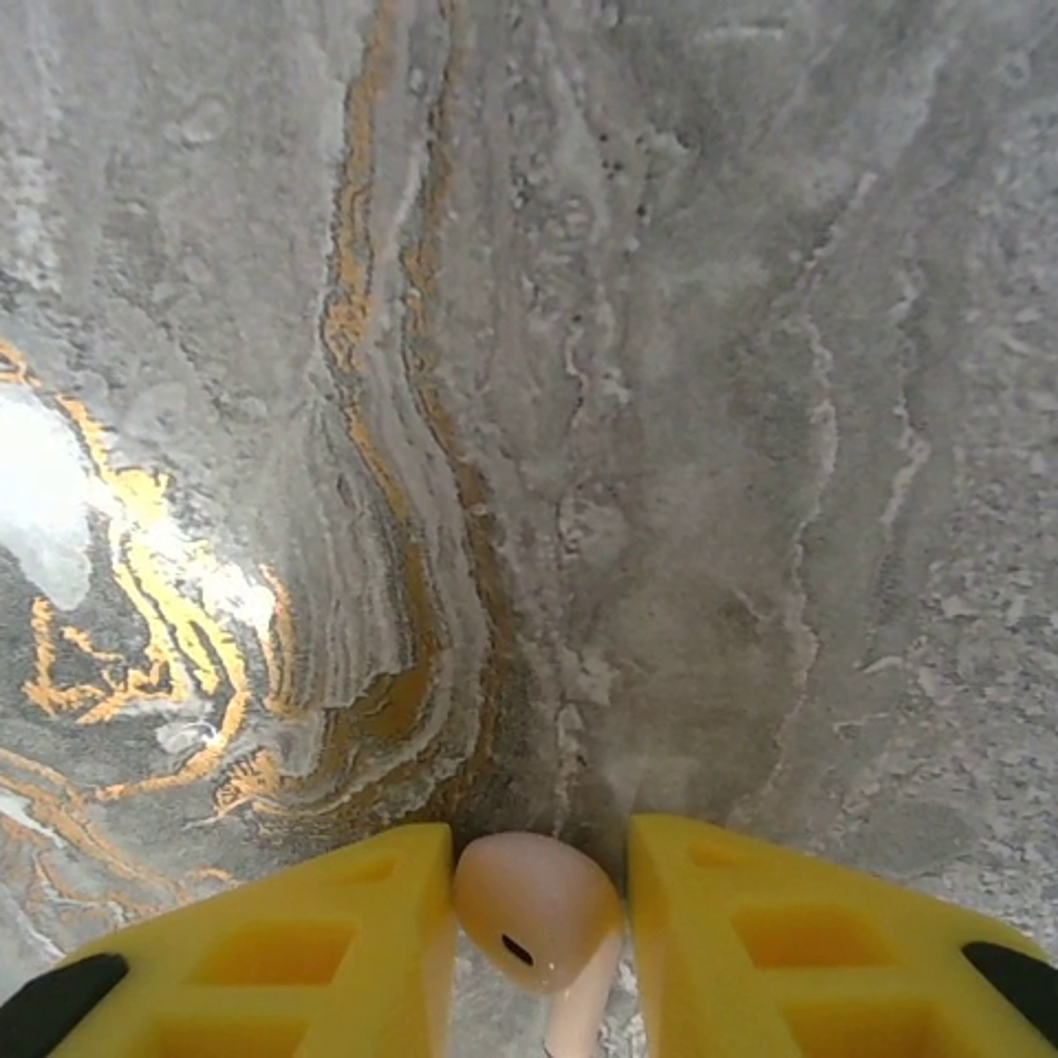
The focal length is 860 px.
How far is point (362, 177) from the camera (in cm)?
6.7
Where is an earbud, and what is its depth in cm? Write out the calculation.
Position in the image: (536, 904)
Opposite edges: (500, 970), (617, 891)
Size in pixels = √((617 - 500)² + (970 - 891)²) = 141 px
Physical size ≈ 1.4 cm
Depth = focal length × physical size / size in pixels = 860 × 1.4 / 141 = 8.5 cm
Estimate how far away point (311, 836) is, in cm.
9.3
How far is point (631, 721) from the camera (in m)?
0.087
